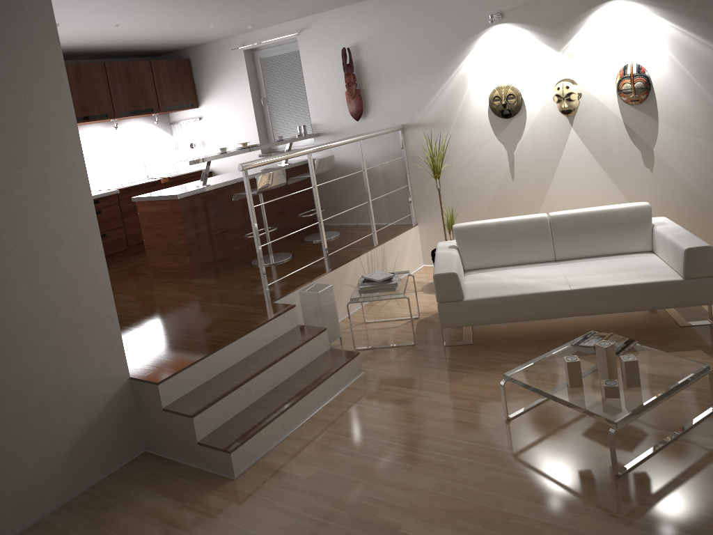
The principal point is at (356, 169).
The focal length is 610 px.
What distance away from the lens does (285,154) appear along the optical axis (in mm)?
4756

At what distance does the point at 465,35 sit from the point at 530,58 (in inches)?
25.8

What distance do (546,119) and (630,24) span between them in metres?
1.02

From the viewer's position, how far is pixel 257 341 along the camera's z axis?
13.2ft

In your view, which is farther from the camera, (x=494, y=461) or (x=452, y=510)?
(x=494, y=461)

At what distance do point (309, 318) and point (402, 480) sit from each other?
178cm

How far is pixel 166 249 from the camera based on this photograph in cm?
568

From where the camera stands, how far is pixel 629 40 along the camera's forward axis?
493 cm

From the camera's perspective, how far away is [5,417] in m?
2.96

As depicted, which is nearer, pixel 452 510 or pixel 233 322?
pixel 452 510

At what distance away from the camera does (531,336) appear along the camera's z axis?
428 centimetres

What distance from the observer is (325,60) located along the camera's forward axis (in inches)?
262

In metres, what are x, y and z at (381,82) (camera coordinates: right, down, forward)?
(0.26, -0.90, 6.30)

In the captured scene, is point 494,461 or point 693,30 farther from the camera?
point 693,30

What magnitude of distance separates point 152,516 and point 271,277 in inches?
93.6

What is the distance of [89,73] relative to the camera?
6.66 m

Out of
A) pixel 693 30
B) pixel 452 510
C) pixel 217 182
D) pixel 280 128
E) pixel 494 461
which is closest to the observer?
pixel 452 510

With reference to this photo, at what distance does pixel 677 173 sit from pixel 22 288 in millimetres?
4680

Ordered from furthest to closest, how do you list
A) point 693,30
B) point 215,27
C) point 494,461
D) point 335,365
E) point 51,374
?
point 215,27 > point 693,30 > point 335,365 > point 51,374 > point 494,461

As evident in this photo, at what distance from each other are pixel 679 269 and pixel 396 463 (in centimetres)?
224

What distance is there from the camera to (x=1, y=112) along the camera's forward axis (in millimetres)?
3035

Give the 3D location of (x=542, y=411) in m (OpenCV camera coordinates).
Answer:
(1.01, 1.31, 3.32)

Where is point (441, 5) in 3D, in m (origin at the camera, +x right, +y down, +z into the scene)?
(0.81, -1.55, 5.78)
